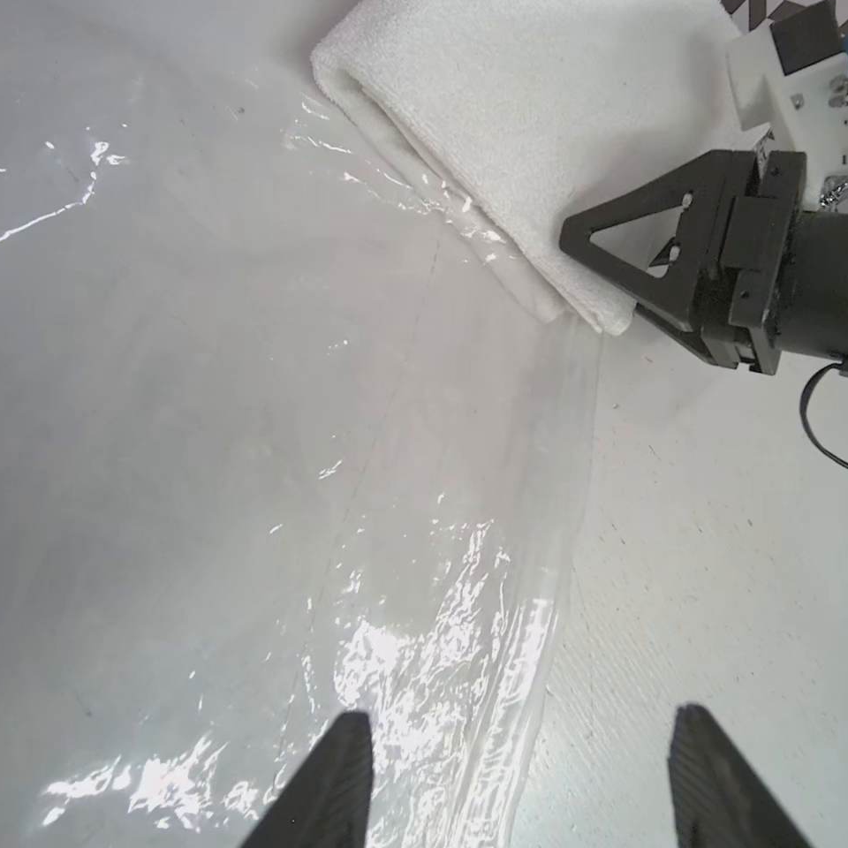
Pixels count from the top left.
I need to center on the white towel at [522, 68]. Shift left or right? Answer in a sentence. From the hand's current position, the white towel at [522, 68] is to the right.
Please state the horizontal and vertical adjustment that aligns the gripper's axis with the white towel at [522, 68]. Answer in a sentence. The alignment correction needed for the white towel at [522, 68] in gripper coordinates is 2.5 cm to the right and 7.9 cm up.
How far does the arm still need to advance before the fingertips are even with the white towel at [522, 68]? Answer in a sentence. The remaining forward travel before the fingers are even with the white towel at [522, 68] is 27.0 cm.
